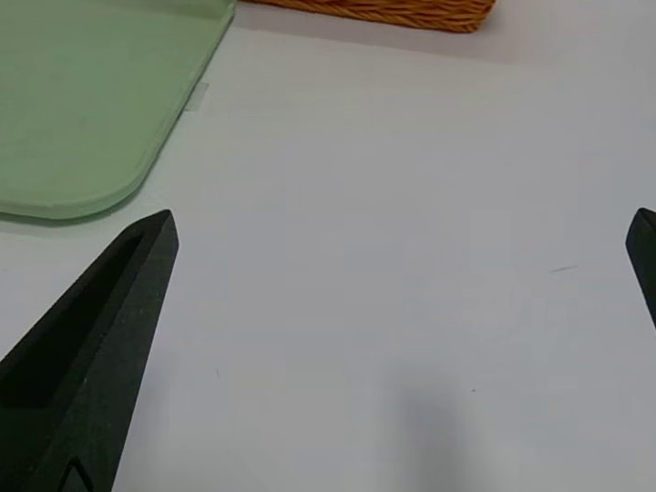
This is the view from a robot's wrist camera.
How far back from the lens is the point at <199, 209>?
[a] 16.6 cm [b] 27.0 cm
b
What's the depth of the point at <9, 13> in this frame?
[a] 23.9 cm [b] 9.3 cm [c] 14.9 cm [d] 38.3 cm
d
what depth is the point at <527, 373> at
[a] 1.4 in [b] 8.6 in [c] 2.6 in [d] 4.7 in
b
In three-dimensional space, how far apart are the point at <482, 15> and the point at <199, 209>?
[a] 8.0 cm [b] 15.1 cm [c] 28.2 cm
c
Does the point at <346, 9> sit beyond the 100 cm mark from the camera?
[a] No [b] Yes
a
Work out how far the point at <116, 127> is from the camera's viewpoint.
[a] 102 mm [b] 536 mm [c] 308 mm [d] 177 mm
c
